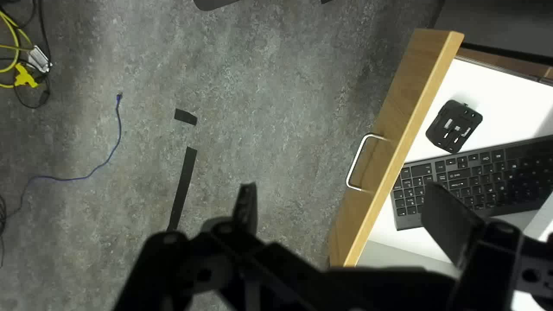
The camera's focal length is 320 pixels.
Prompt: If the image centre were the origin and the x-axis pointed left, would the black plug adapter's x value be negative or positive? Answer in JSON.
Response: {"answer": "negative"}

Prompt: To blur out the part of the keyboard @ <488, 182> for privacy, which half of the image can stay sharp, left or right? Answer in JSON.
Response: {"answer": "left"}

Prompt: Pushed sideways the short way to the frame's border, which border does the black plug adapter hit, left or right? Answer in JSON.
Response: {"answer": "right"}

